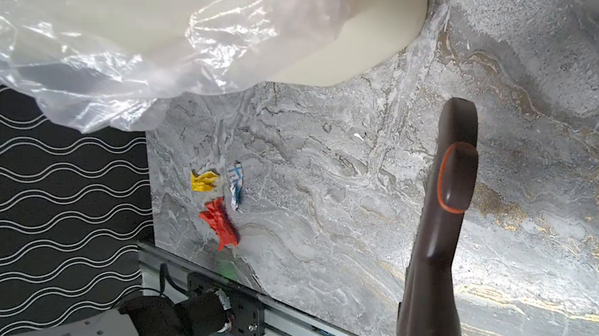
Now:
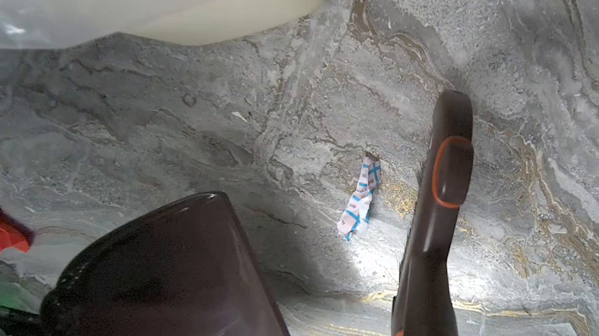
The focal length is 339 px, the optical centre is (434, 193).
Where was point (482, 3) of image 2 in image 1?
[551, 10]
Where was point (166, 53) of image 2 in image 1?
[314, 95]
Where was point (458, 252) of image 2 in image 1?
[537, 251]
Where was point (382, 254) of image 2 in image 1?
[466, 250]
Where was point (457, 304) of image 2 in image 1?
[538, 303]
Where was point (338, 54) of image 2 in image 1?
[428, 78]
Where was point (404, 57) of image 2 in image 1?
[482, 71]
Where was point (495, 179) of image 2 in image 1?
[572, 177]
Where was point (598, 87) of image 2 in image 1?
out of view
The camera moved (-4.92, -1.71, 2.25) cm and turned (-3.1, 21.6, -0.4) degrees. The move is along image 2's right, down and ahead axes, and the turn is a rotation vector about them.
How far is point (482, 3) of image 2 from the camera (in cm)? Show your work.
Match in image 1: (551, 10)
Lens distortion: small, but non-square pixels can throw off triangulation
Estimated depth ≈ 27.2 cm
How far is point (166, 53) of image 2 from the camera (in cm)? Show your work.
Match in image 1: (314, 95)
Lens distortion: small, but non-square pixels can throw off triangulation
Estimated depth ≈ 31.1 cm
